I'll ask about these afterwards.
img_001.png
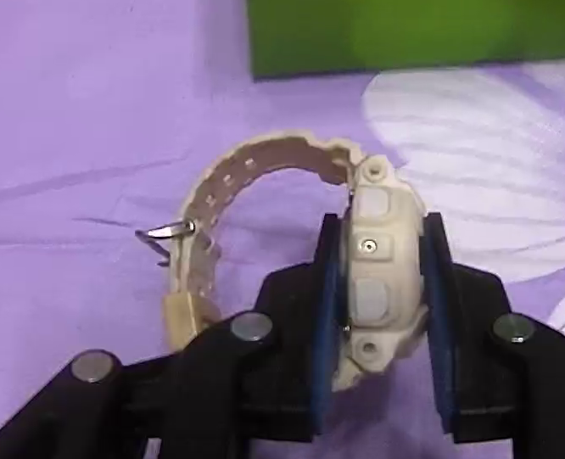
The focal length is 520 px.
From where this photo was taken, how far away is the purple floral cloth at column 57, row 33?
~20 cm
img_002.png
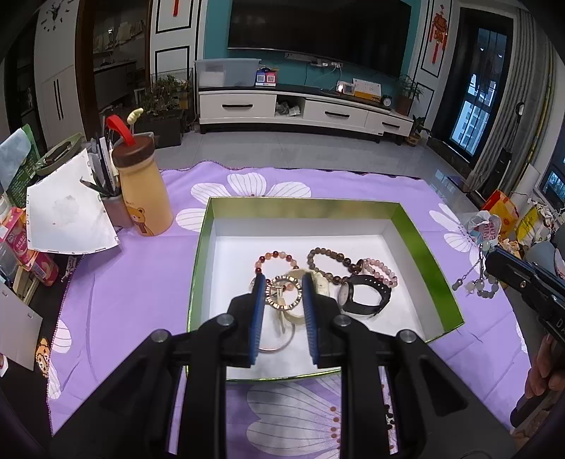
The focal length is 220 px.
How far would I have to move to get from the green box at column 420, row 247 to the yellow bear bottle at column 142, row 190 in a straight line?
~38 cm
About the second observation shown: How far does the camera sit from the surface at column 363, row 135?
~186 cm
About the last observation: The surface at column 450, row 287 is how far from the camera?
~19 cm
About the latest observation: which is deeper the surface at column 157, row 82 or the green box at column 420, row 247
the surface at column 157, row 82
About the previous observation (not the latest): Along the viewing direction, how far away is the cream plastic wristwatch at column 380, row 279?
~10 cm
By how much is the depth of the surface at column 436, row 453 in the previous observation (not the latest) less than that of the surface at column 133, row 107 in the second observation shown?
214 cm
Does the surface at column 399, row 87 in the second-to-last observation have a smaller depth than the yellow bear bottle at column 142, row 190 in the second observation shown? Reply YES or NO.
YES
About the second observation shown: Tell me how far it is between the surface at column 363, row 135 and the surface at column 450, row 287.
~199 cm
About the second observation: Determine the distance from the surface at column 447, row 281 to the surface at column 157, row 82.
~198 cm
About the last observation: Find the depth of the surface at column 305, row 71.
~160 cm
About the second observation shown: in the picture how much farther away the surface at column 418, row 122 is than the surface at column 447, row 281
~177 cm
